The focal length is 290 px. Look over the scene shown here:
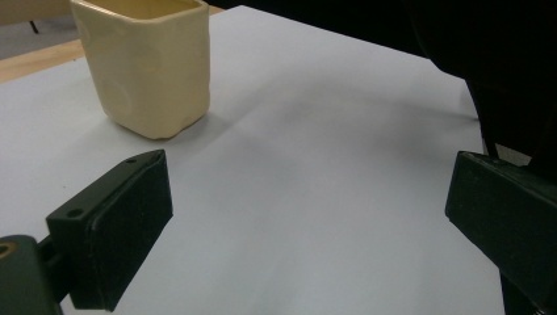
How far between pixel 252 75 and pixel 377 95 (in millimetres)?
177

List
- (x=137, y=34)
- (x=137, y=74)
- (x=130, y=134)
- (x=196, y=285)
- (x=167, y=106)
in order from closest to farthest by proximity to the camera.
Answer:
(x=196, y=285) → (x=137, y=34) → (x=137, y=74) → (x=167, y=106) → (x=130, y=134)

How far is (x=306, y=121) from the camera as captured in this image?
331mm

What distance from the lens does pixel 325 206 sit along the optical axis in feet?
0.79

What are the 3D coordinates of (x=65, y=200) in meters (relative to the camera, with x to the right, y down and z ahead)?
(-0.159, 0.032, 0.210)

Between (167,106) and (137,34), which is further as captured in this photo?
(167,106)

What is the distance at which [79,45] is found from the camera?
436 millimetres

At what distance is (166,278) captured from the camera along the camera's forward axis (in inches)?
7.01

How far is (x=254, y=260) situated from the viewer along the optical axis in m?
0.20

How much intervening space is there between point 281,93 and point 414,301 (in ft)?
0.88

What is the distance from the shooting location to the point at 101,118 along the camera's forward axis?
0.28 m

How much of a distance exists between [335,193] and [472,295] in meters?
0.12

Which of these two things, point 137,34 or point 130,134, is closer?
point 137,34

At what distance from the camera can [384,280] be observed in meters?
0.20

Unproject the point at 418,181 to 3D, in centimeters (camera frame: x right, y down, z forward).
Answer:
(13.7, 2.4, 27.8)

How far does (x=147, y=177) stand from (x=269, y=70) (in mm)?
358

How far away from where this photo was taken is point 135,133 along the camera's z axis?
0.900 feet

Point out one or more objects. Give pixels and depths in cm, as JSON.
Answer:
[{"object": "cup", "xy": [147, 64], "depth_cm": 21.5}]
